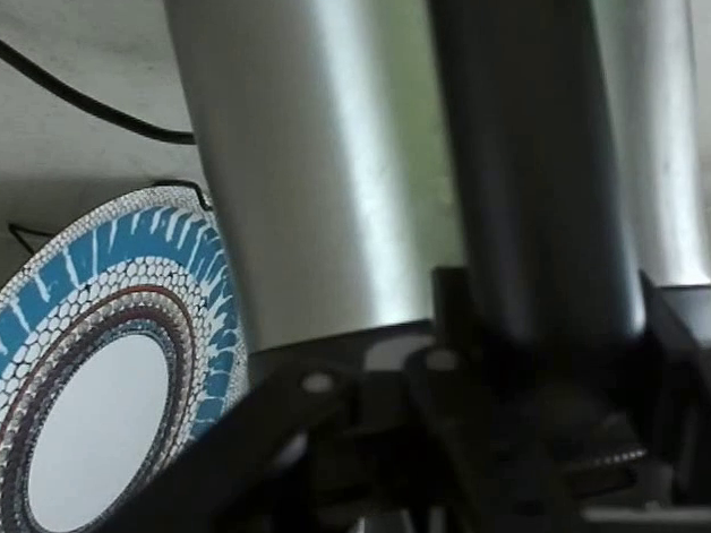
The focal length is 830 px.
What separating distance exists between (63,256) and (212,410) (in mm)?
312

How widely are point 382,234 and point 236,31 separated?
0.188 feet

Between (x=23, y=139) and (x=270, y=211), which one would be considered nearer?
(x=270, y=211)

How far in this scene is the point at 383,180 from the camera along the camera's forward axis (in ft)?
0.568

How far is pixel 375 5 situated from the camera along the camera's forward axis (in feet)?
0.566

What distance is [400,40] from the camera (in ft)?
0.566

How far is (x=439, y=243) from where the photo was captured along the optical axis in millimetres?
172

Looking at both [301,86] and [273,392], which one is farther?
[301,86]

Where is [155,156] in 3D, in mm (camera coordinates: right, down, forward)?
(-141, -78, 587)

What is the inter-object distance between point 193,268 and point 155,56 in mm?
323

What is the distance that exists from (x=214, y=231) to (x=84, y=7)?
1.256 feet

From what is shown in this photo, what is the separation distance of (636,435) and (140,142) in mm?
468

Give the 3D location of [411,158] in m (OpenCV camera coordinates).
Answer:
(0.012, -0.023, 0.172)

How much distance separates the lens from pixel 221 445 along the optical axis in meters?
0.105

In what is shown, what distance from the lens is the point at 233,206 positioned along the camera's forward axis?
195 millimetres

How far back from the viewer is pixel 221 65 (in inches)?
7.45

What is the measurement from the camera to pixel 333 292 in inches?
7.01

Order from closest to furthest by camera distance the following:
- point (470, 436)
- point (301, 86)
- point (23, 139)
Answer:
point (470, 436) → point (301, 86) → point (23, 139)

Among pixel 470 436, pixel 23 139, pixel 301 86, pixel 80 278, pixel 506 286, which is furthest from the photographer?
pixel 80 278

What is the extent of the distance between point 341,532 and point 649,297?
0.068m

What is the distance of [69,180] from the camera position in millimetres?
609

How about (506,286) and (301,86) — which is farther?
(301,86)

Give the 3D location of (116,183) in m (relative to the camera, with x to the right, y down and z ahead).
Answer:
(-0.183, -0.064, 0.638)
